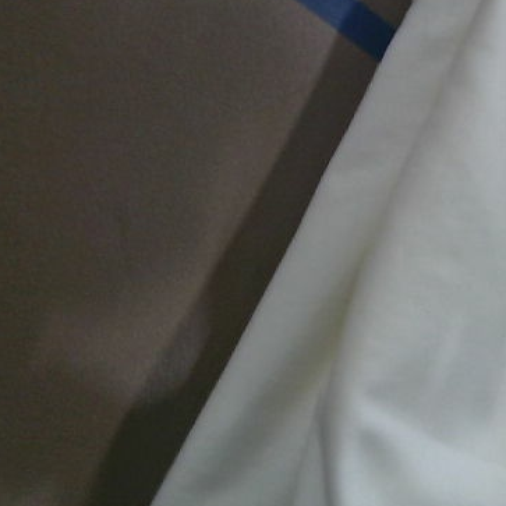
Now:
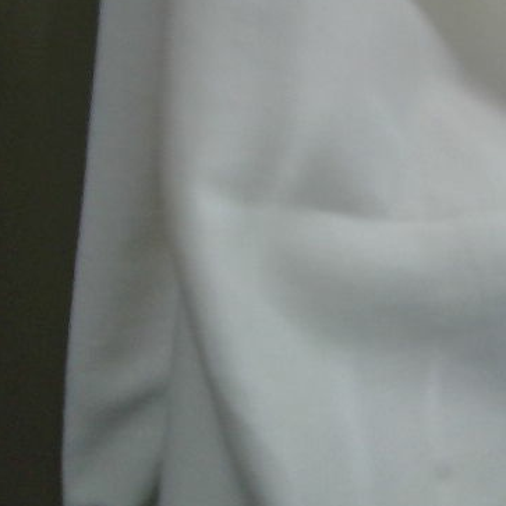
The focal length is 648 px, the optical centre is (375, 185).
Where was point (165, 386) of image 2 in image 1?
out of view
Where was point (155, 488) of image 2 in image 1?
out of view
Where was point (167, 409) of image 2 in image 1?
out of view
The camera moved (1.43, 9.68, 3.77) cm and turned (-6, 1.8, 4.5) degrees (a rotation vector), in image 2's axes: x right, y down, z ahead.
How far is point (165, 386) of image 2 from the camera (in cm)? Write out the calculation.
Match in image 1: out of view, so can't triangulate
Depth by eye ≈ 13.1 cm
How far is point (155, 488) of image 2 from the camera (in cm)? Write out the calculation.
Match in image 1: out of view, so can't triangulate
Depth by eye ≈ 13.1 cm
